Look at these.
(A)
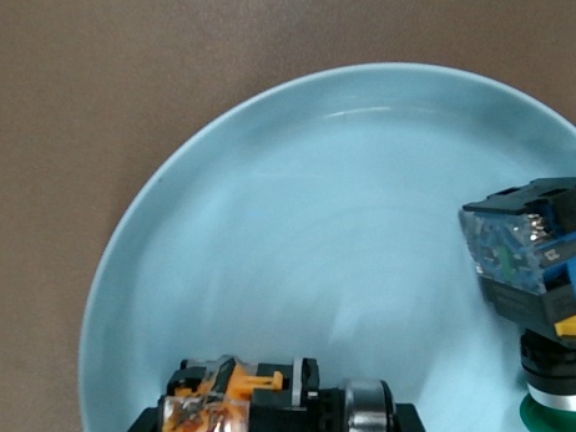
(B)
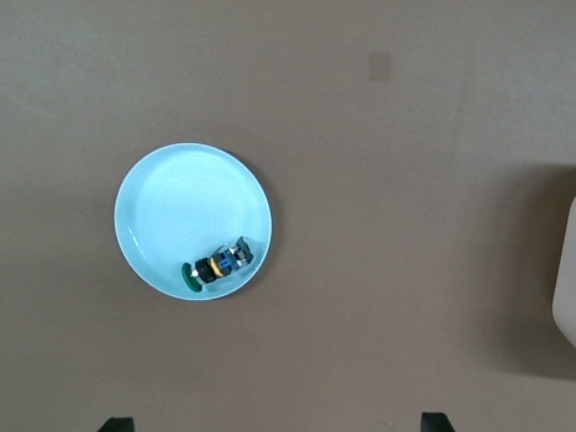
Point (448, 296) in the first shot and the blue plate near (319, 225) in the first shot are 5.0 centimeters apart.
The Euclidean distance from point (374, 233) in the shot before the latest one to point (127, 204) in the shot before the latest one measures 7.9 centimeters.
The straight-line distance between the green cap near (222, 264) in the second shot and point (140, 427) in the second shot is 27.3 centimeters.
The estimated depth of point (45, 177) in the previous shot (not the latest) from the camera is 15.3 centimeters.
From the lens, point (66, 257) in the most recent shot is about 60.9 centimeters away.
